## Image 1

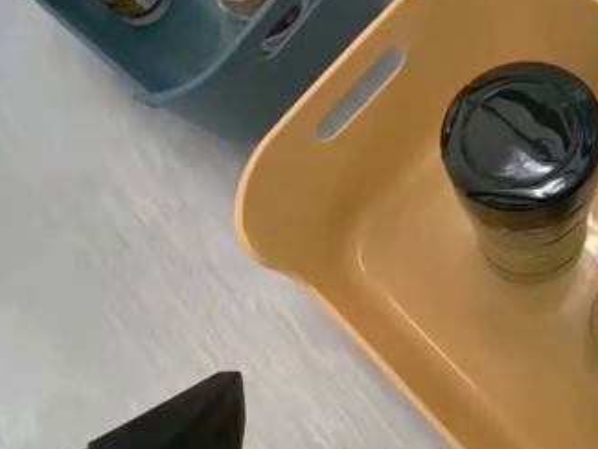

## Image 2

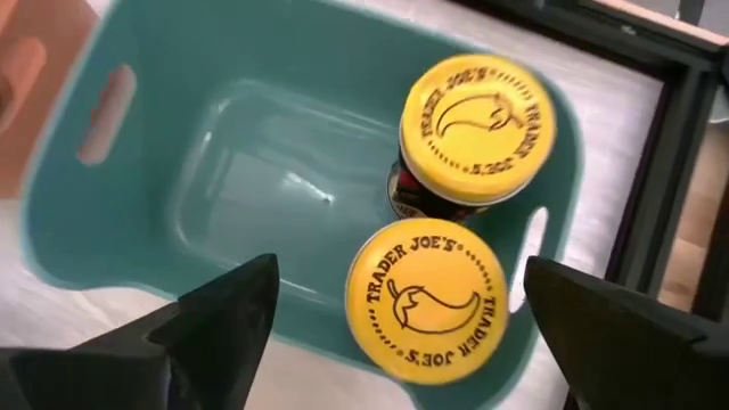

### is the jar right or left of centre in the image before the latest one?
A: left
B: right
B: right

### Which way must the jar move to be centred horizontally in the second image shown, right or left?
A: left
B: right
A: left

